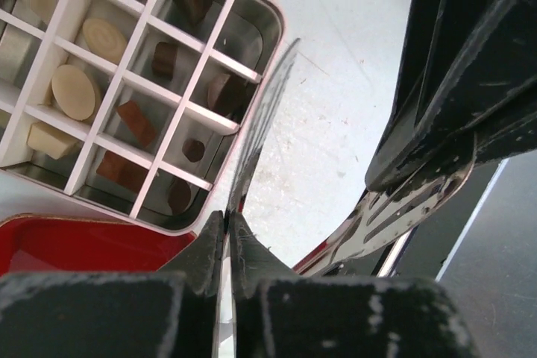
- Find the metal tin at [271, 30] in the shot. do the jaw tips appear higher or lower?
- Lower.
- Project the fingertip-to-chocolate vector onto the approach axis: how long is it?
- Approximately 117 millimeters.
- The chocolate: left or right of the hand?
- Left.
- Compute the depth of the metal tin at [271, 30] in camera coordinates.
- Approximately 245 millimeters.
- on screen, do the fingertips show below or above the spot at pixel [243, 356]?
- Above.
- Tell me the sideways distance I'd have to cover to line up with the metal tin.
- Right by 33 millimeters.
